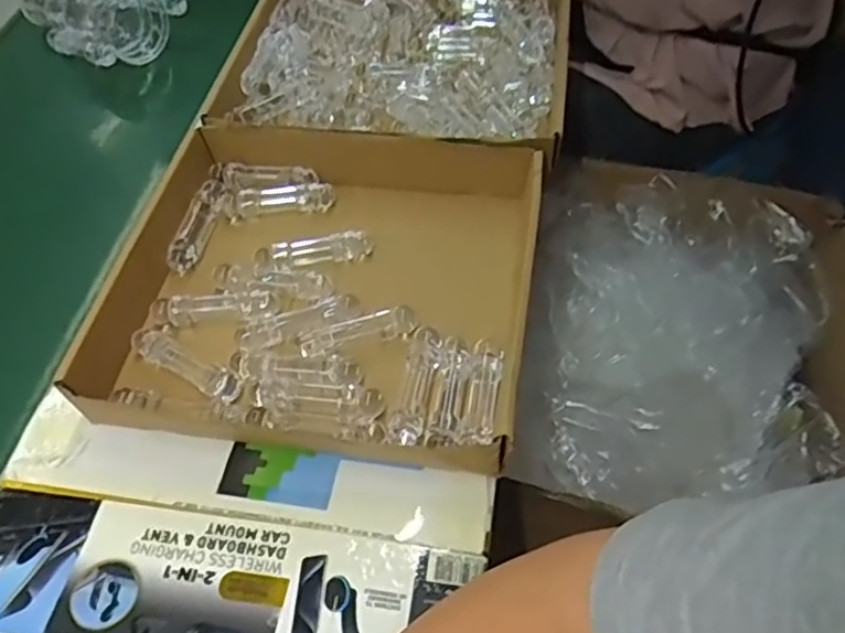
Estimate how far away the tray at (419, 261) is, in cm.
53.2
